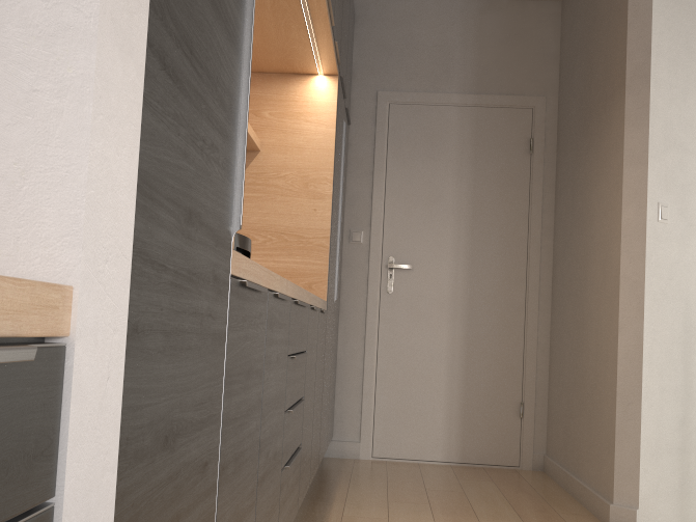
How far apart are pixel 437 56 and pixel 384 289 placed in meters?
1.40

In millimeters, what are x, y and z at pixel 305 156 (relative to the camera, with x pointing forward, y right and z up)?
(4145, -193, 473)

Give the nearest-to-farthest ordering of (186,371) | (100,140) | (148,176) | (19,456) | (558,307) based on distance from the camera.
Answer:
(19,456) < (100,140) < (148,176) < (186,371) < (558,307)

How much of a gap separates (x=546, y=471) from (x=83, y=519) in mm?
4602

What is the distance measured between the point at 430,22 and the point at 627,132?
1.96 m

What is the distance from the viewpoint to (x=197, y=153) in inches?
47.0

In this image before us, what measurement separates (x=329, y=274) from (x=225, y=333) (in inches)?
106

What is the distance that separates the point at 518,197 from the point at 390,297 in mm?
929

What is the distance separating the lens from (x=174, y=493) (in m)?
1.16

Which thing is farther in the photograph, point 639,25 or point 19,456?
point 639,25

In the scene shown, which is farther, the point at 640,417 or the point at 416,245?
the point at 416,245

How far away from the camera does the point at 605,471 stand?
12.6 feet

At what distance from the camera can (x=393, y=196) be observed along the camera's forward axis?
5352mm

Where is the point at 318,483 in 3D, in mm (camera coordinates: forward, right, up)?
(4346, -138, -1049)

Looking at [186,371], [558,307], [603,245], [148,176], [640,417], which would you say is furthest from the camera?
[558,307]

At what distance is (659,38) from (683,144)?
454 millimetres

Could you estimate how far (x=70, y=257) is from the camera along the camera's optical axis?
745 mm

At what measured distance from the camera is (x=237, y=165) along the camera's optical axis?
151cm

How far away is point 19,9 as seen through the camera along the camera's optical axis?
0.76 metres

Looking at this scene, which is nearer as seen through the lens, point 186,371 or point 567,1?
point 186,371

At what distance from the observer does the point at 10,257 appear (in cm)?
75

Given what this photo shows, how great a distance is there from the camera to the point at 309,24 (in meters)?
3.49

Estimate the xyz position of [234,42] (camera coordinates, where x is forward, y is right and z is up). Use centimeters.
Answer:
(143, -18, 34)
